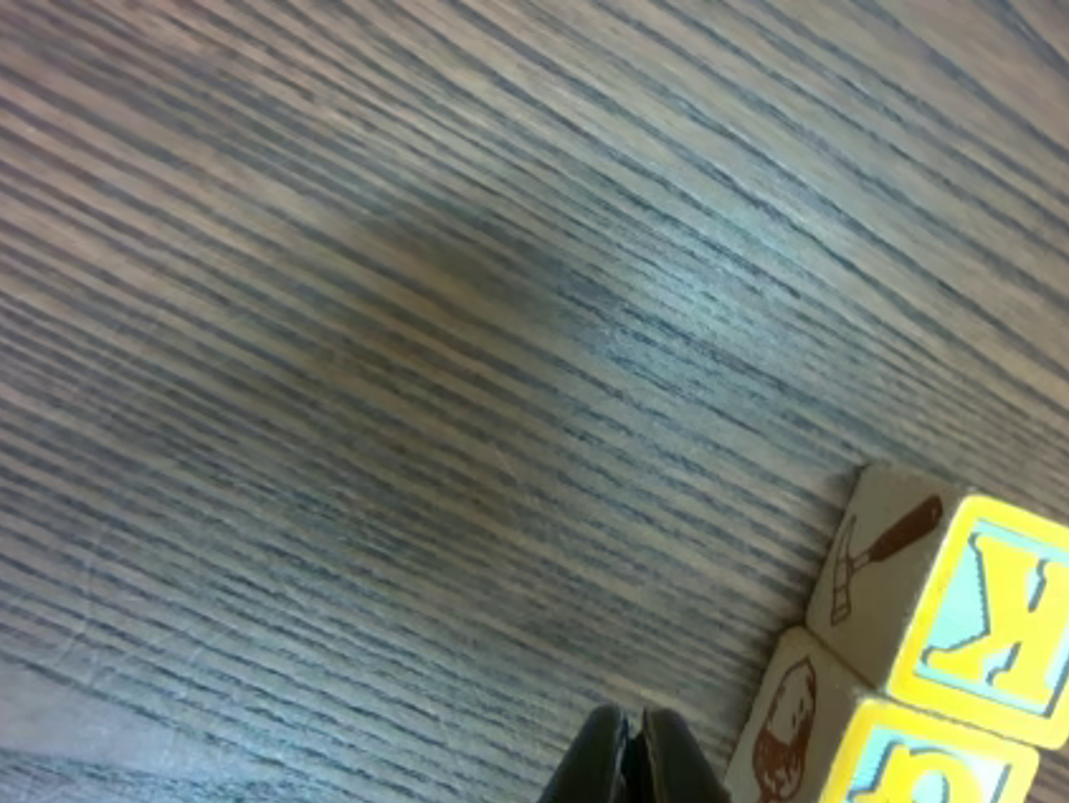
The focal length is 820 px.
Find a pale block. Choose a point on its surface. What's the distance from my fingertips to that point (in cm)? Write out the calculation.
Where the fingertips would meet: at (629, 754), depth ≈ 9.5 cm
Pale block: at (968, 604), depth ≈ 10.9 cm
Forward = object depth - fingertip depth = 10.9 - 9.5 = 1.4 cm
Right of the fingertips ≈ 4.5 cm
Down from the fingertips ≈ -1.5 cm
Total distance = sqrt(forward^2 + right^2 + down^2) = sqrt(1.4^2 + 4.5^2 + (-1.5)^2) = 4.9 cm
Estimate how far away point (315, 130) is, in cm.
11.7
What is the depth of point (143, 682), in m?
0.123
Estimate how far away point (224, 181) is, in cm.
11.6
